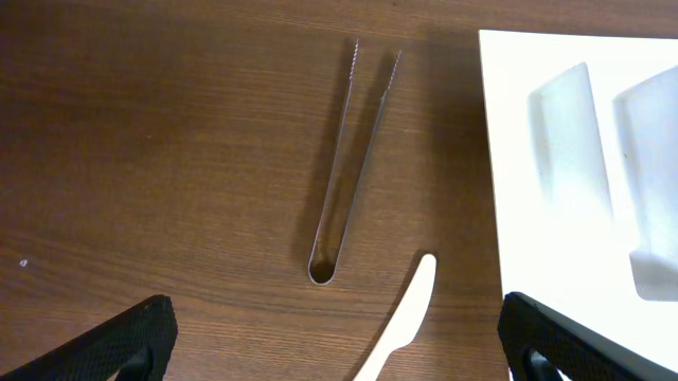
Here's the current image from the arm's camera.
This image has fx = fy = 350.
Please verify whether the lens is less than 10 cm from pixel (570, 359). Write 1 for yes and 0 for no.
1
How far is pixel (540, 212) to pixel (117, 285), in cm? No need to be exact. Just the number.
36
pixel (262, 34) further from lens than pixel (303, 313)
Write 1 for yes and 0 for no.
1
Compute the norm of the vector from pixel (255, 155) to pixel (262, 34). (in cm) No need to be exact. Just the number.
13
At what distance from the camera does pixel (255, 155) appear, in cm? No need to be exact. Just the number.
31
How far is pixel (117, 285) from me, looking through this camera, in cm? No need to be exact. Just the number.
27
